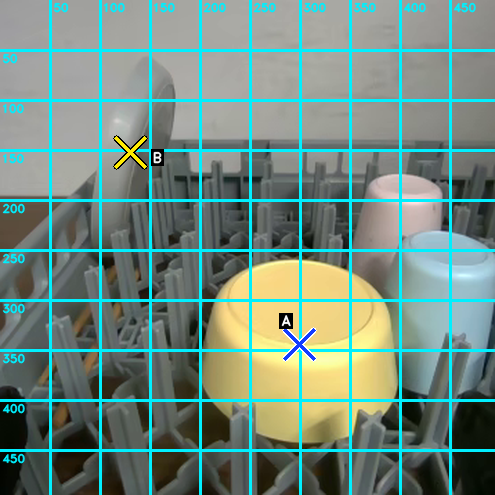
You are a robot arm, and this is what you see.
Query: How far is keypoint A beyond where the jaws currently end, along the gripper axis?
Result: 4.2 inches
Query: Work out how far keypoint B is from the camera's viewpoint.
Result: 13.4 inches
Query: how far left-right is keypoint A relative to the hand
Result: 1.2 inches to the right
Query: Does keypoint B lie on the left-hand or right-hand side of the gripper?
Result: left
